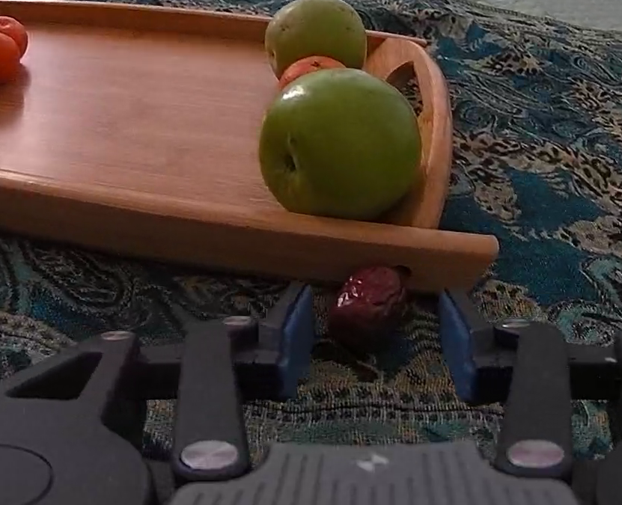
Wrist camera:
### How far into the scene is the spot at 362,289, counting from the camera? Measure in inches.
6.6 inches.

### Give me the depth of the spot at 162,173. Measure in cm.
23.3 centimetres.

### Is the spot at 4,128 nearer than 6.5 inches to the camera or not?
No.

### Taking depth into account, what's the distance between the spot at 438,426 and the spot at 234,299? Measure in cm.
7.8 centimetres.

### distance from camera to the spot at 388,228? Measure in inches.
7.1 inches.

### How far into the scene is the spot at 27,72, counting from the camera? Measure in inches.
12.0 inches.

